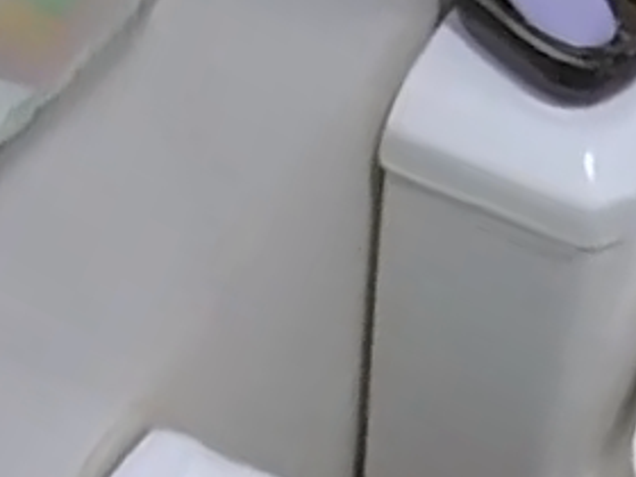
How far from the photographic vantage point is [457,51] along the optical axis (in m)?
0.703

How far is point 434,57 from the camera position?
70.5 cm

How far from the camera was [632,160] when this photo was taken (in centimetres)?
68.8

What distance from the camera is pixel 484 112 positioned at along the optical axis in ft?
2.293

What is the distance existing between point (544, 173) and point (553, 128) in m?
0.025

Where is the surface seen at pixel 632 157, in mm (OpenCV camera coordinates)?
(167, -43, 688)

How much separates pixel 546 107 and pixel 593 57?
44mm

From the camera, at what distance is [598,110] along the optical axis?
0.687m

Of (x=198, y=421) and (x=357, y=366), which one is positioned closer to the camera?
(x=198, y=421)

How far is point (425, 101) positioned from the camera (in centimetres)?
70.6

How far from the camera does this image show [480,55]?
0.700 m

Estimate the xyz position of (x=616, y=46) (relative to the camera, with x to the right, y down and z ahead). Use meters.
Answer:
(0.153, -0.099, 0.666)

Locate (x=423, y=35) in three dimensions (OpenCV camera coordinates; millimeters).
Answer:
(60, -116, 750)

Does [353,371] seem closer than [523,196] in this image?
No

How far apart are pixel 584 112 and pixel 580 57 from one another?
0.035 metres

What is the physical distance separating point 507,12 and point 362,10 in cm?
8.2

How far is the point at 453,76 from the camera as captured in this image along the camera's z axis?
0.704 m

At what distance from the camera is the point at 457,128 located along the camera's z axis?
27.61 inches

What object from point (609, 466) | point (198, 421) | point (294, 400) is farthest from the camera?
point (609, 466)

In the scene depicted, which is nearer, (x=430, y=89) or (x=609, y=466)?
(x=430, y=89)

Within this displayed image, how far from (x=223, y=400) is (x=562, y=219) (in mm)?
201

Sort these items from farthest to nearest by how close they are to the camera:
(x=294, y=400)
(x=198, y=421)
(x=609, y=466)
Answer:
1. (x=609, y=466)
2. (x=294, y=400)
3. (x=198, y=421)

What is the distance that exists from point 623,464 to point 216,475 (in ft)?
1.298
